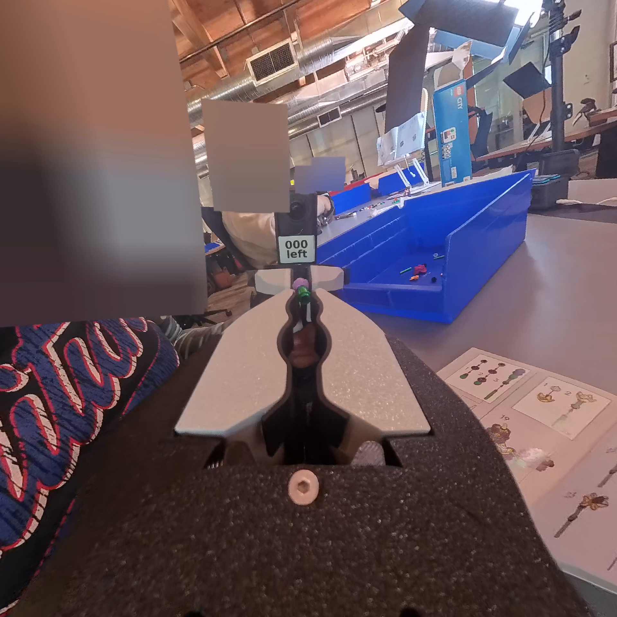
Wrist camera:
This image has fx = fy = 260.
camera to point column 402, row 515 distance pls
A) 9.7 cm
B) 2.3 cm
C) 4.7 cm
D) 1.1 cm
C
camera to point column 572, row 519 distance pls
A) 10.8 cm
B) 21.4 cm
A
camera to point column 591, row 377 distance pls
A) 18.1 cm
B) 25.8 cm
A
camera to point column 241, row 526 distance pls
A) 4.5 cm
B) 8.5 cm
A
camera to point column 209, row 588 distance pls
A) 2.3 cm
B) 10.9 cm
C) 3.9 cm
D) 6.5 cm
C
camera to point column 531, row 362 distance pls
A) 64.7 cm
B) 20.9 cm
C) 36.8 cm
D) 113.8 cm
B
